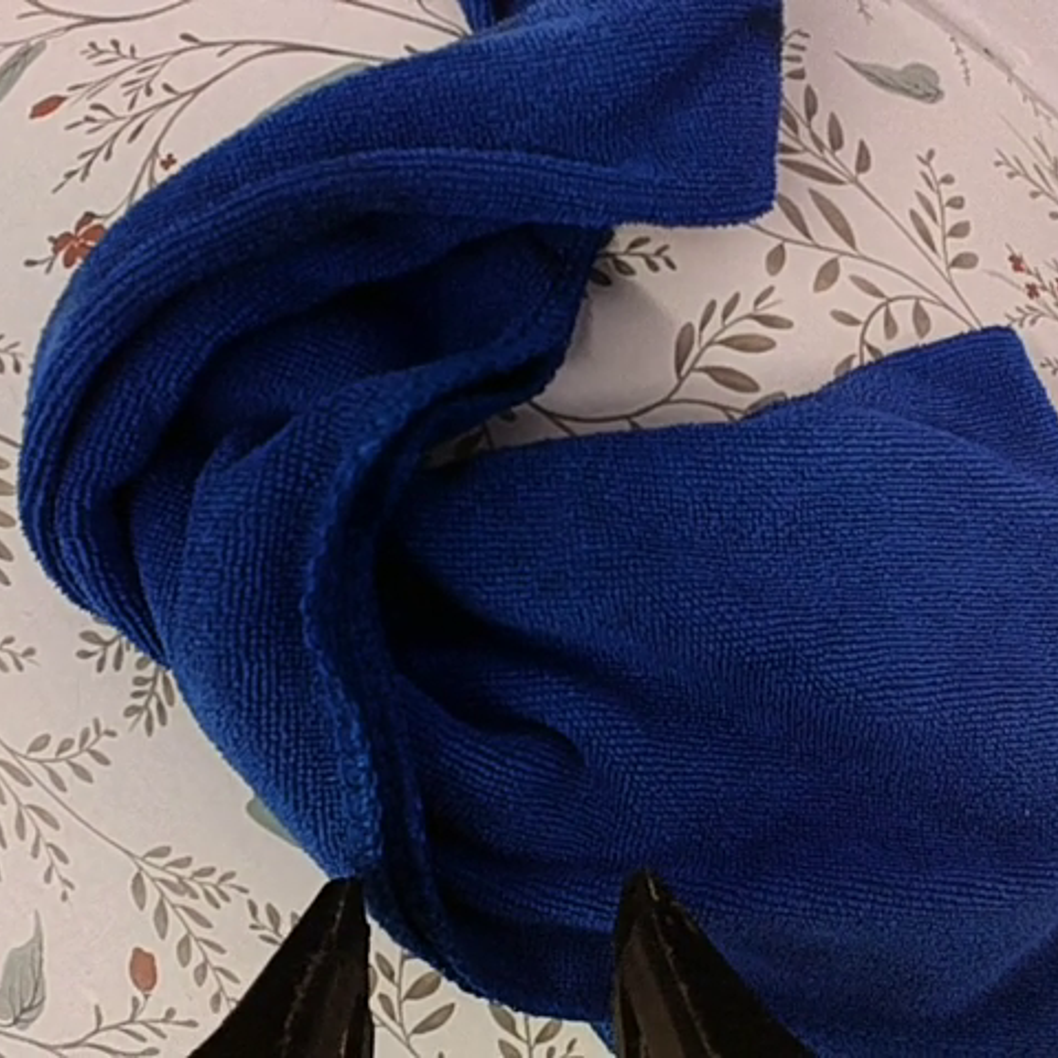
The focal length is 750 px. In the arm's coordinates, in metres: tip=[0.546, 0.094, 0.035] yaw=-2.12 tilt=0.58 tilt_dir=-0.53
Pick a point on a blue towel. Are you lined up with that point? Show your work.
Blue towel: pixel (790, 660)
Spot straight below the gripper: (492, 885)
Gap right in the image ≈ 0.043 m
Gap up in the image ≈ 0.032 m
Image right, in the arm's axes = (cos(yaw), sin(yaw)) = (cos(-2.12), sin(-2.12)) = (-0.522, -0.853)
Image up, in the arm's axes = (-sin(yaw), cos(yaw)) = (0.853, -0.522)
Move = gap right × image right + gap up × image up = 0.043 × (-0.522, -0.853) + 0.032 × (0.853, -0.522) = (0.005, -0.053) m
Target = tip + move = (0.546, 0.094) + (0.005, -0.053) = (0.551, 0.041) m
Length of the move = √(0.005² + (-0.053)²) = 0.053 m
Lined up (within 0.02 m)? 0.053 ≥ 0.02, so no
